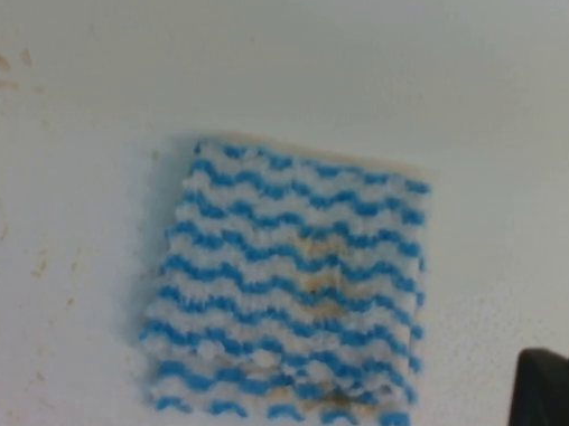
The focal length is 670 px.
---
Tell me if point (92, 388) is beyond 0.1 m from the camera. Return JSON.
{"estimate": true}

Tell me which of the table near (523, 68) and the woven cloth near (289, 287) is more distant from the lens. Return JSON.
{"estimate": "table"}

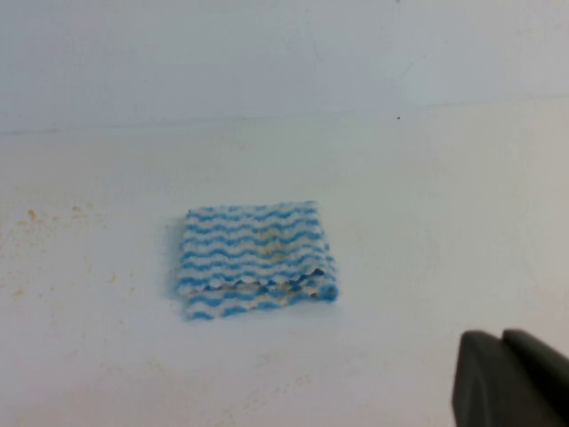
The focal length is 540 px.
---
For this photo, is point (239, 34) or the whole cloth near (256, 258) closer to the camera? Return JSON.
{"estimate": "whole cloth near (256, 258)"}

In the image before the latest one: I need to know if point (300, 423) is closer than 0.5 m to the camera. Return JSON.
{"estimate": true}

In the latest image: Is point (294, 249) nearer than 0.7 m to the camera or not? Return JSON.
{"estimate": true}

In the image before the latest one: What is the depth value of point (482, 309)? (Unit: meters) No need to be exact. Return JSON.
{"estimate_m": 0.30}

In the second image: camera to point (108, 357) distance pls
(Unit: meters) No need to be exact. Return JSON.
{"estimate_m": 0.33}

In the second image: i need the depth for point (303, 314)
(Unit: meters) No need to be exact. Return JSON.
{"estimate_m": 0.37}

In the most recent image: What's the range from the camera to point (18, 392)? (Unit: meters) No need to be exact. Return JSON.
{"estimate_m": 0.31}

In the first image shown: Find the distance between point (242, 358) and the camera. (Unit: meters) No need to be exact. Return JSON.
{"estimate_m": 0.27}

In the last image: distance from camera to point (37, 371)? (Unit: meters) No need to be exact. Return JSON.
{"estimate_m": 0.32}

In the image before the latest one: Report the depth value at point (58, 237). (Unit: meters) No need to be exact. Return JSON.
{"estimate_m": 0.29}

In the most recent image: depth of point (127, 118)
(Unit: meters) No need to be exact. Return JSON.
{"estimate_m": 0.58}

